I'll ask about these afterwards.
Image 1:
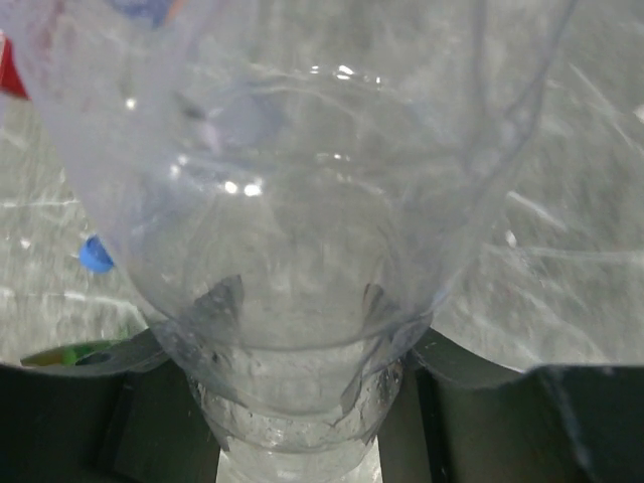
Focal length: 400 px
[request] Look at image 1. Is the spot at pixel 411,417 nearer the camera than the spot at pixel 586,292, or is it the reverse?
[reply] the spot at pixel 411,417
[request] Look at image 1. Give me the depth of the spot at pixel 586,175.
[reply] 24.7 centimeters
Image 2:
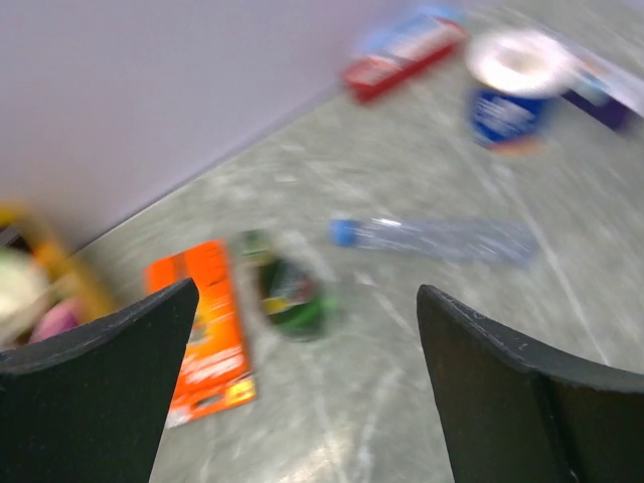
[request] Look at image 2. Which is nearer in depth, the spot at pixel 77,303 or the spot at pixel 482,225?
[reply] the spot at pixel 77,303
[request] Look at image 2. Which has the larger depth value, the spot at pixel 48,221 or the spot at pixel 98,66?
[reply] the spot at pixel 48,221
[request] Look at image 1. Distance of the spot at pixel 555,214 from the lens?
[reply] 25.1 centimeters
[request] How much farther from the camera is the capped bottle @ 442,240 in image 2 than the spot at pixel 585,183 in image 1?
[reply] 23.5 centimeters
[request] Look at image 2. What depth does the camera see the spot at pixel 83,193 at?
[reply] 53.3 centimeters
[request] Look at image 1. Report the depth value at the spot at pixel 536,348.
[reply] 24.8 centimeters
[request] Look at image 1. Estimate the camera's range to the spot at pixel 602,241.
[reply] 24.1 centimeters
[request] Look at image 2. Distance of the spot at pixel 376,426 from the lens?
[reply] 39.9 centimeters
